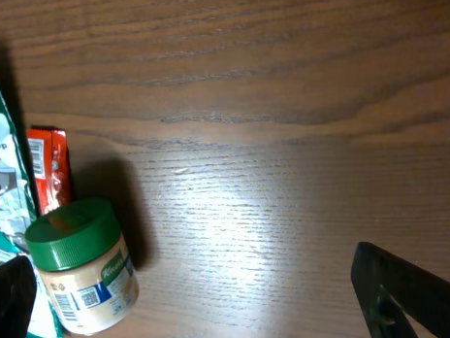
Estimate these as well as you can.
Stitching this image onto the left end of a panorama, would the package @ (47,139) sit nearer the stitch line than the far edge?
no
Is the strip of image to the left of the package wider than the strip to its right?
no
Which image half, right or left, should the arm drop a lid in so it shares a side with the jar?
left
Would turning the camera to the right make the jar drift toward the edge of the frame?
yes
